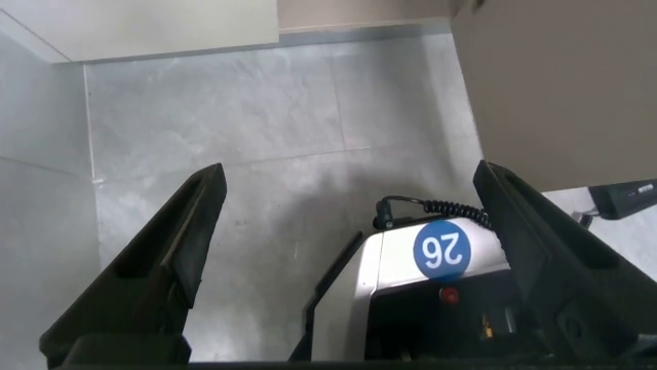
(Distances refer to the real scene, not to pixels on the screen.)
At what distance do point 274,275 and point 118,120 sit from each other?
490mm

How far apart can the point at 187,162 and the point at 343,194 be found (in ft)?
1.184

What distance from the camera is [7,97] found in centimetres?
52.7

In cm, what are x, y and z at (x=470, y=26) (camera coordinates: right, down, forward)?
(29.3, -33.4, 68.4)

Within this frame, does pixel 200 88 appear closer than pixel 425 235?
No

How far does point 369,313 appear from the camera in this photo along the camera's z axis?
0.516 m

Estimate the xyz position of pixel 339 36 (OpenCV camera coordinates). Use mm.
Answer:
(23, -333, 730)

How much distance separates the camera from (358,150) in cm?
80.0

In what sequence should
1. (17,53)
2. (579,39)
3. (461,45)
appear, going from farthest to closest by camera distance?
(461,45), (17,53), (579,39)

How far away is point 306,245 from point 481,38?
56.4 centimetres

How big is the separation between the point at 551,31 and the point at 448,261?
0.392 m

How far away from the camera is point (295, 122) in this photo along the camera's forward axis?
789 mm

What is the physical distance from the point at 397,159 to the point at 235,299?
1.612 ft

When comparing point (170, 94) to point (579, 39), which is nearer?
point (579, 39)

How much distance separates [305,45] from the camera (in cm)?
80.7

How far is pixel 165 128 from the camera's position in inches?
29.52

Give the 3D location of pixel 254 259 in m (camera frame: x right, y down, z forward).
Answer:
(-0.165, 0.157, 0.741)

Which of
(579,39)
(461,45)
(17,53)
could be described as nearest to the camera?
(579,39)

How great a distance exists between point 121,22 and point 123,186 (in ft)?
1.128

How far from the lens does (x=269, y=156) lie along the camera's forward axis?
30.40 inches

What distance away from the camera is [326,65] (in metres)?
0.812

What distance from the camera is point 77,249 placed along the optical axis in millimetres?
638

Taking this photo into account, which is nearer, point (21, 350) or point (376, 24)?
point (21, 350)
